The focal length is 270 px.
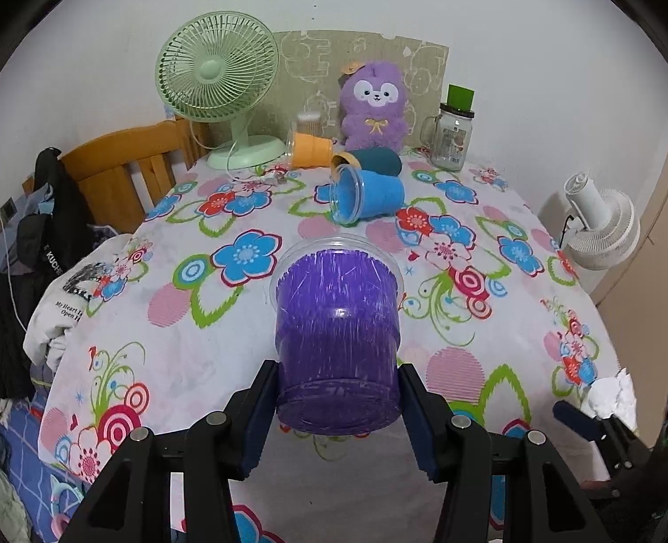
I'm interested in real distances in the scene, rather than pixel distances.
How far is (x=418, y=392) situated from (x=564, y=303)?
32.7 centimetres

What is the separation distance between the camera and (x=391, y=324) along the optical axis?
4.25 inches

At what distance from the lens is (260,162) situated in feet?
1.644

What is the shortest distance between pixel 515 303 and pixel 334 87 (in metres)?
0.570

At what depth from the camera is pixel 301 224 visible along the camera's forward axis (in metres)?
0.350

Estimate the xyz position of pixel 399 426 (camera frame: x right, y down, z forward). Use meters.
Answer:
(0.050, 0.116, 0.176)

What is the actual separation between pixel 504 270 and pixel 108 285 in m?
0.521

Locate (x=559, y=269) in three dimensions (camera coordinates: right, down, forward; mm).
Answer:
(349, -14, 313)

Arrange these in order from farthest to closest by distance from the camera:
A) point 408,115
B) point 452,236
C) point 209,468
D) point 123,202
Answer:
point 123,202, point 408,115, point 452,236, point 209,468

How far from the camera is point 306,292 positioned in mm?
107

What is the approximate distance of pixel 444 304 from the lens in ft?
0.854

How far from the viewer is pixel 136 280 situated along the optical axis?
0.278 m

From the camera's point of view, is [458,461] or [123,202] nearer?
[458,461]

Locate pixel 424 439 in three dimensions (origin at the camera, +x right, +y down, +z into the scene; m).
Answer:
(0.029, 0.054, 0.072)

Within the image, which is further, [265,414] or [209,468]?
[265,414]

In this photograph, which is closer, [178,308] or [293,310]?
[293,310]

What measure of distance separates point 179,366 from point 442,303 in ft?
0.857

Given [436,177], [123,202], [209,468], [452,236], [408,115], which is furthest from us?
[123,202]

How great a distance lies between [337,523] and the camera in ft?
0.402

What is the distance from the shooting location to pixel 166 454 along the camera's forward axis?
0.189 ft

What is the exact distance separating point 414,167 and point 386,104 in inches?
5.73

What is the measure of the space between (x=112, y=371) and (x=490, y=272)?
0.440m

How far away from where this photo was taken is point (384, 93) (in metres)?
0.467
